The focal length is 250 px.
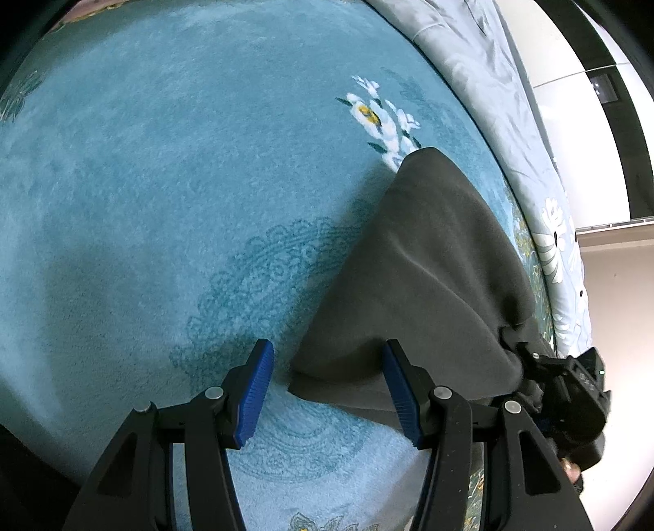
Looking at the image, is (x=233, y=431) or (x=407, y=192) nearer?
(x=233, y=431)

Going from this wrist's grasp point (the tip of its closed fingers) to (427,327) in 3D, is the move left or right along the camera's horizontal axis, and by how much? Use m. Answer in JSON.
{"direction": "right", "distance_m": 0.054}

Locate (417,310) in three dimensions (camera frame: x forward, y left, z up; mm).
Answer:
(125, -48, -15)

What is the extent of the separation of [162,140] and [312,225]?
0.10m

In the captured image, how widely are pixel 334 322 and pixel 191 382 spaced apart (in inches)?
2.98

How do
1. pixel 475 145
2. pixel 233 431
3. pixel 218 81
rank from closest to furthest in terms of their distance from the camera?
pixel 233 431, pixel 218 81, pixel 475 145

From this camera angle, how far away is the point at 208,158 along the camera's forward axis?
0.365ft

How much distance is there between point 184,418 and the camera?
0.06 m

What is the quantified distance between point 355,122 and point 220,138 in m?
0.10

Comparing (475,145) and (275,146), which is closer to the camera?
(275,146)

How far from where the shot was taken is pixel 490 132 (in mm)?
273

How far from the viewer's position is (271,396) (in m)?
0.12

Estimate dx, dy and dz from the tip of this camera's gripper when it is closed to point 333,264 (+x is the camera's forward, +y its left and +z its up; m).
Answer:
(0.013, -0.005, 0.045)

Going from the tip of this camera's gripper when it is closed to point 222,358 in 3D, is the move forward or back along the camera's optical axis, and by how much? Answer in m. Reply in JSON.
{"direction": "back", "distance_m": 0.021}

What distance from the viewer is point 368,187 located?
0.532ft

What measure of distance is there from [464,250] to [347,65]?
0.629 ft

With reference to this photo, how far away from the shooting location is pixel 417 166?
14.7 cm

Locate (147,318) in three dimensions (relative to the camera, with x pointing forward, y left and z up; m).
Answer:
(0.093, 0.081, -0.017)

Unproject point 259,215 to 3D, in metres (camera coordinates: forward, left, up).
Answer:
(0.124, 0.034, 0.035)

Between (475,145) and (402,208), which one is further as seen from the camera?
(475,145)

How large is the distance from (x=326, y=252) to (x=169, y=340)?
9.6 cm

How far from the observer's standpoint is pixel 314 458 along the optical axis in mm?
124

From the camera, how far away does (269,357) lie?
0.11m

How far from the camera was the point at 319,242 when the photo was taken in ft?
0.46

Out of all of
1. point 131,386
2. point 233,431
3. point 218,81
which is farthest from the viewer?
point 218,81

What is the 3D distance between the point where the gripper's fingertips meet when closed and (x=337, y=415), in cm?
4.6

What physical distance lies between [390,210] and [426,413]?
10.9 centimetres
